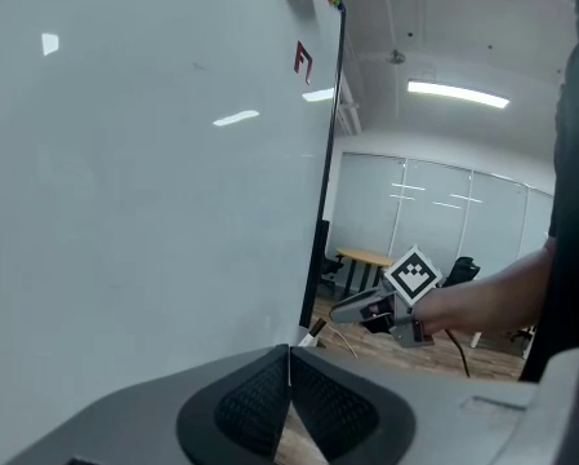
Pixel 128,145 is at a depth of 0.1 m.
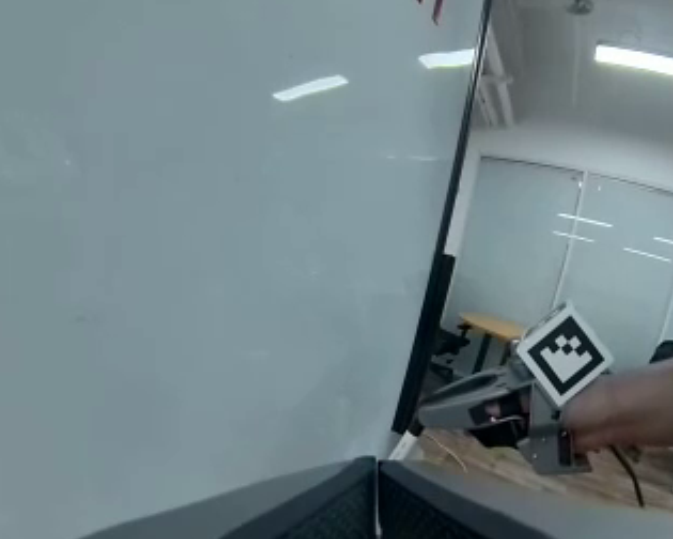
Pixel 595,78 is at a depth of 2.5 m.
